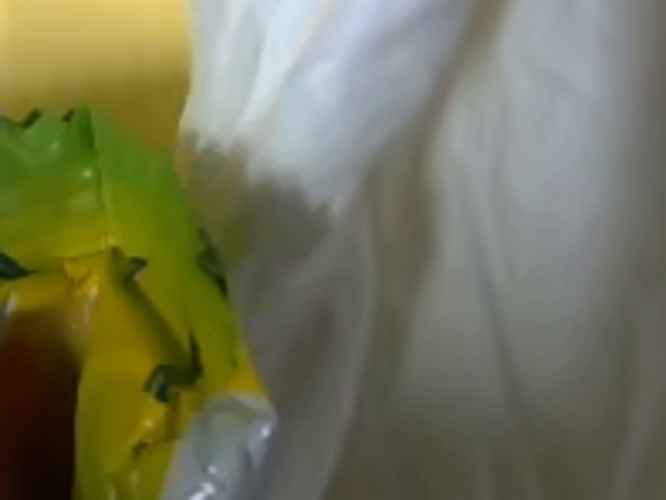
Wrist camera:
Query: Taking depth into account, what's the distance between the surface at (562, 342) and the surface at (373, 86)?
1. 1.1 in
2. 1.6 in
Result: 1
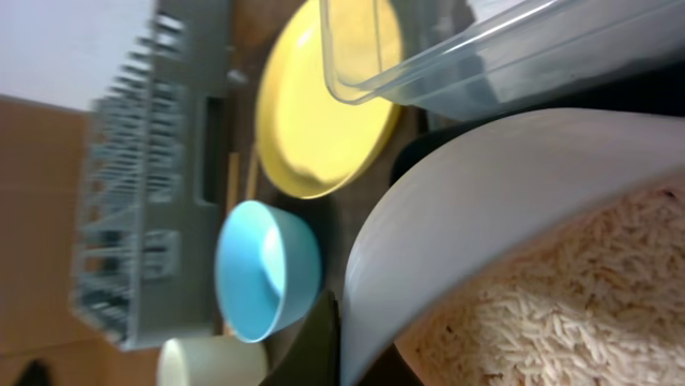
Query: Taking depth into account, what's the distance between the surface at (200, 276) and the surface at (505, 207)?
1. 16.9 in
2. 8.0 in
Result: 1
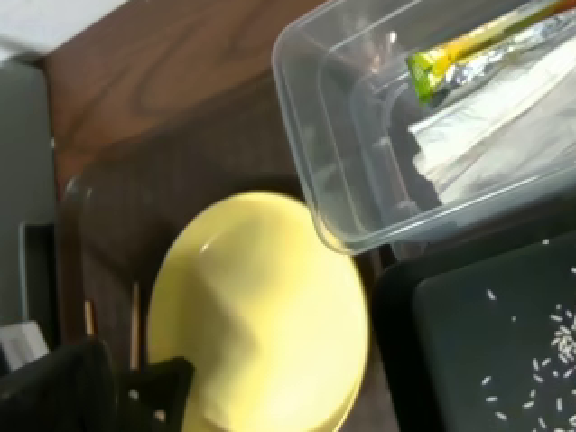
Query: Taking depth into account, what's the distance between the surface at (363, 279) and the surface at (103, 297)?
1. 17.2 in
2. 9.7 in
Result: 2
